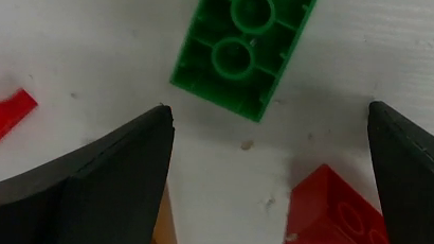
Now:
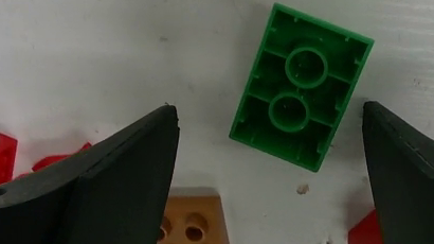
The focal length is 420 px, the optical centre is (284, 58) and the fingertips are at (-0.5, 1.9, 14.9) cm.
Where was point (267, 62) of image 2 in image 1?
[212, 5]
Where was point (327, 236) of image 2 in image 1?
[270, 194]
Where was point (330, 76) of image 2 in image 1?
[277, 23]
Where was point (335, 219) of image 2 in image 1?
[277, 176]
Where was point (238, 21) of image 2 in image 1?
out of view
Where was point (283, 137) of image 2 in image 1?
[225, 84]
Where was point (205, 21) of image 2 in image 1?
out of view
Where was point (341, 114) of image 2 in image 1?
[285, 62]
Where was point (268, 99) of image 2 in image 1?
[211, 43]
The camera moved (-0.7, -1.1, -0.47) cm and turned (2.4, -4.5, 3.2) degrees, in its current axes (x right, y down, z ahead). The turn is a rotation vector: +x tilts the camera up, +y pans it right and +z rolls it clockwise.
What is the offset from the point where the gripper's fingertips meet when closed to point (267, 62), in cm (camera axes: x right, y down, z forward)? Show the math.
Same point in image 1: (212, 5)
Lens distortion: small
Without the rotation = (212, 5) rotated by (-2.4, 4.5, -3.2) degrees = (243, 26)
Disparity in y = 26 - 62 = -36 px
Pixels from centre = 26 - 58 = -32 px
Depth = (focal length * move down - pixels from centre * move ahead) / disparity = (420 * (-1.1) - (-32) * (-0.47)) / (-36) = (-462 - 15.04) / (-36) = -477.04 / (-36) = 13.3 cm
Right of the camera = (x - centre x) * depth / focal length = (267 - 284) * 13.3 / 420 = -0.5 cm
Down from the camera = (y - centre y) * depth / focal length = (62 - 58) * 13.3 / 420 = 0.1 cm
From the fingertips = (right, down, depth) - fingertips = (-0.5, 0.1, 13.3) - (-0.5, 1.9, 14.9) = (0.0, -1.8, -1.6) cm
Would the fingertips close on that exact spot? no
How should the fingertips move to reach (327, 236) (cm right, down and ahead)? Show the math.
Same point in image 1: (270, 194)
Lens distortion: small
Without the rotation = (270, 194) rotated by (-2.4, 4.5, -3.2) degrees = (311, 214)
Disparity in y = 214 - 236 = -22 px
Pixels from centre = 214 - 58 = 156 px
Depth = (focal length * move down - pixels from centre * move ahead) / disparity = (420 * (-1.1) - 156 * (-0.47)) / (-22) = (-462 - (-73.32)) / (-22) = -388.68 / (-22) = 17.7 cm
Right of the camera = (x - centre x) * depth / focal length = (327 - 284) * 17.7 / 420 = 1.8 cm
Down from the camera = (y - centre y) * depth / focal length = (236 - 58) * 17.7 / 420 = 7.5 cm
From the fingertips = (right, down, depth) - fingertips = (1.8, 7.5, 17.7) - (-0.5, 1.9, 14.9) = (2.3, 5.6, 2.8) cm
Would the fingertips close on that exact spot? no
